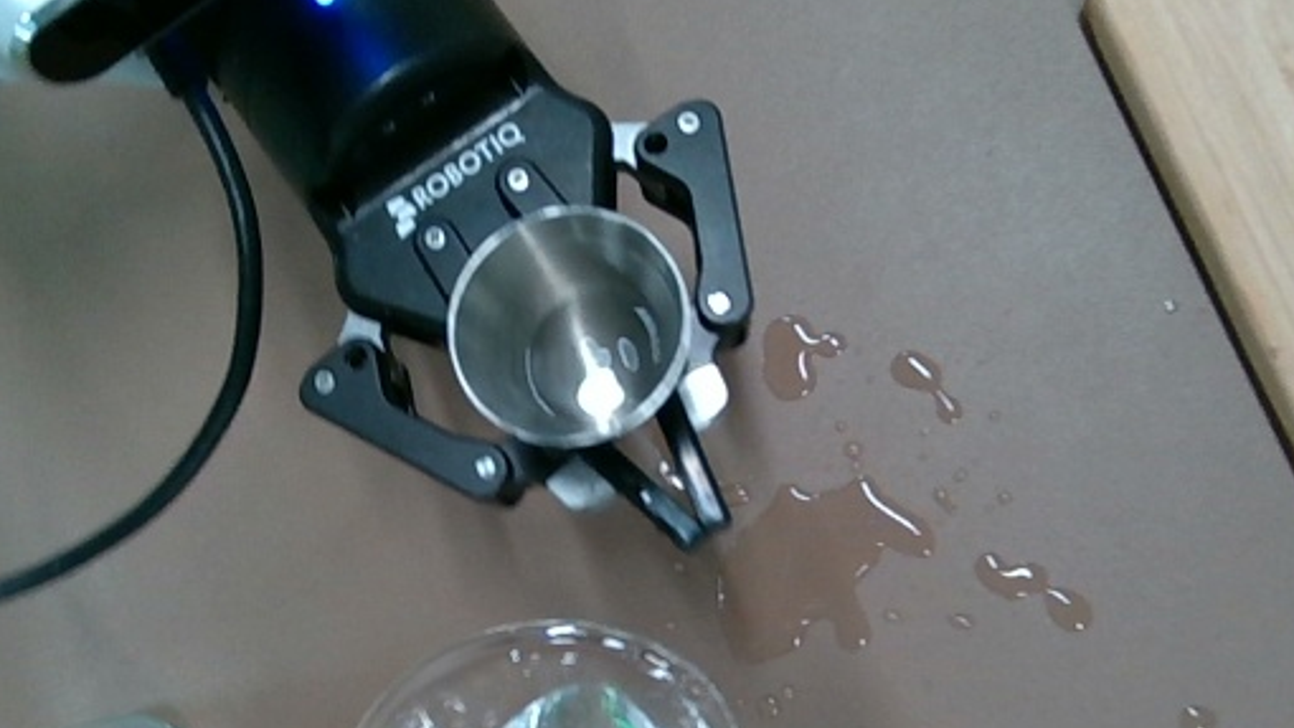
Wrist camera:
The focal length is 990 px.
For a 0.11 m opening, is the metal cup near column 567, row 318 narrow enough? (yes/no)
Yes
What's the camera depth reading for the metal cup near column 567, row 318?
0.202 m
